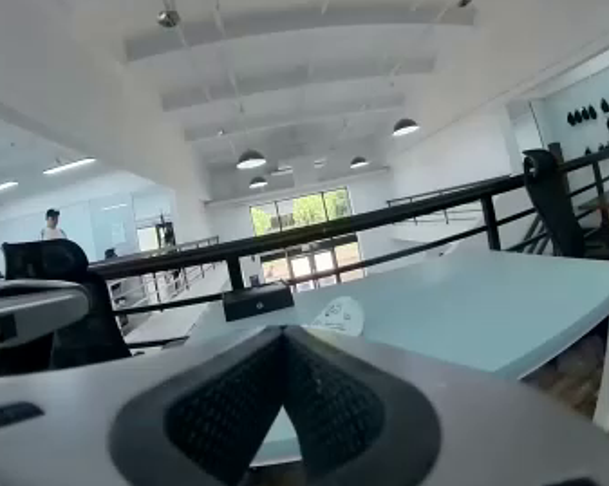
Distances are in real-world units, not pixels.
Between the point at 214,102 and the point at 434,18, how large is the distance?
3.97m

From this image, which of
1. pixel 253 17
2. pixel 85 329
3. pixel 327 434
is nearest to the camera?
pixel 327 434

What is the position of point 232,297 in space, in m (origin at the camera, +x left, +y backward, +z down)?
(0.265, -1.007, 0.207)

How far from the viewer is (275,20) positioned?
2.92m

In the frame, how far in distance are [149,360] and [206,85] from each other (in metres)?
4.87

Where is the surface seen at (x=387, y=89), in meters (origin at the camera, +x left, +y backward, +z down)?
(-1.818, -5.067, -3.161)

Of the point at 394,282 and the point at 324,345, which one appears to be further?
the point at 394,282

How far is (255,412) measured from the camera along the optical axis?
0.309ft

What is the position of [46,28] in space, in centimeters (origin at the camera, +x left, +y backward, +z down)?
(277.4, -159.3, -216.6)

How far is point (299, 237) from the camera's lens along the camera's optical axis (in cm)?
125.6

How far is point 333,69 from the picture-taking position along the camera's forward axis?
4289mm

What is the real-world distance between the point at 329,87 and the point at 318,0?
194.5 cm

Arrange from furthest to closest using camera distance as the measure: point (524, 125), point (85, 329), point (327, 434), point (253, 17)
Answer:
point (524, 125)
point (253, 17)
point (85, 329)
point (327, 434)

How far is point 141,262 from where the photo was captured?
117.7 cm

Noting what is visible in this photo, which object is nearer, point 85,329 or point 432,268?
point 85,329

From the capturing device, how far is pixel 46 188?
3.94 meters

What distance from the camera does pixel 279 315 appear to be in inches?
36.88

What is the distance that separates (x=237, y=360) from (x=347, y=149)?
656.2 cm

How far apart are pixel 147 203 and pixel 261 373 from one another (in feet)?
19.16

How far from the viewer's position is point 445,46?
401.5cm

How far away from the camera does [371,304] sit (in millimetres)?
880

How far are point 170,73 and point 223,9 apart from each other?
1.38m

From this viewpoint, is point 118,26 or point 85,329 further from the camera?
point 118,26
